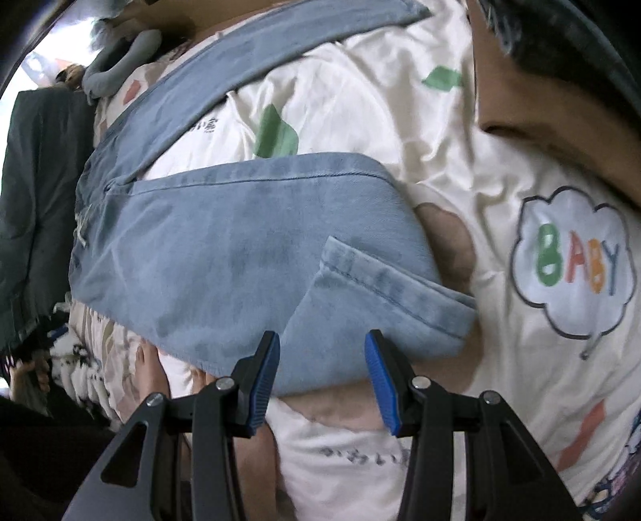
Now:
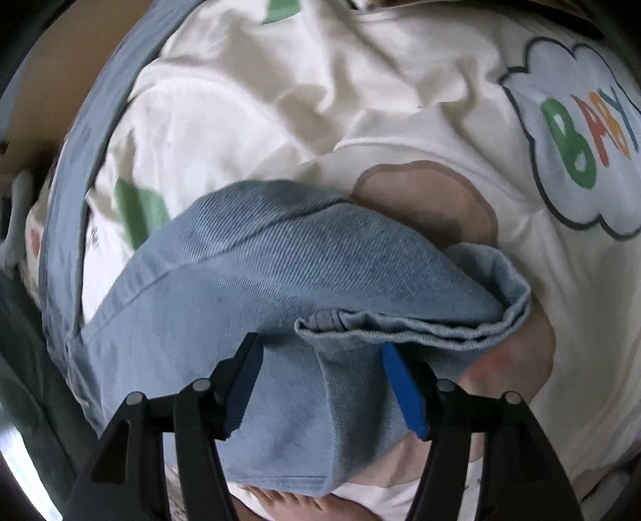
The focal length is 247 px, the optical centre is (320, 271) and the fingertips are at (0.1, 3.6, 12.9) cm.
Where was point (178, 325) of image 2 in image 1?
[261, 218]
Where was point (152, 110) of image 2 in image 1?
[320, 78]
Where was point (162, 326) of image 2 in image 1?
[245, 211]
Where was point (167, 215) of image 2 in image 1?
[295, 151]
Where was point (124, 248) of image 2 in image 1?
[244, 148]
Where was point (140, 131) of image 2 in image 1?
[302, 85]
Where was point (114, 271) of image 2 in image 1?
[218, 158]
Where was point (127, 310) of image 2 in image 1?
[216, 187]
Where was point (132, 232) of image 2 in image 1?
[261, 144]
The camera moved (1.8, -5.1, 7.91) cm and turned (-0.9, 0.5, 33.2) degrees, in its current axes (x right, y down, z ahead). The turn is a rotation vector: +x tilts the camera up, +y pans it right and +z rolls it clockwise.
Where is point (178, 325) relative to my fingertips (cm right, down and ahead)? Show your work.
Match in image 1: (261, 218)
Lens distortion: too large to triangulate
Depth by eye ≈ 13.8 cm
Right of the camera ≈ -9.3 cm
Down from the camera ≈ 3.5 cm
Offset = (right, down, depth) - fingertips = (-9.3, 3.5, 13.8) - (0.1, 3.6, 12.9) = (-9.4, -0.1, 0.9) cm
Between the fingers? no
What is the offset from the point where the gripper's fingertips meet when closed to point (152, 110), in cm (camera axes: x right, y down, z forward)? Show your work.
Match in image 1: (320, 78)
Lens distortion: too large to triangulate
Depth by eye ≈ 13.7 cm
Right of the camera ≈ -14.2 cm
Down from the camera ≈ -13.6 cm
Offset = (right, down, depth) - fingertips = (-14.2, -13.6, 13.7) - (0.1, 3.6, 12.9) = (-14.3, -17.2, 0.8) cm
Between the fingers? no
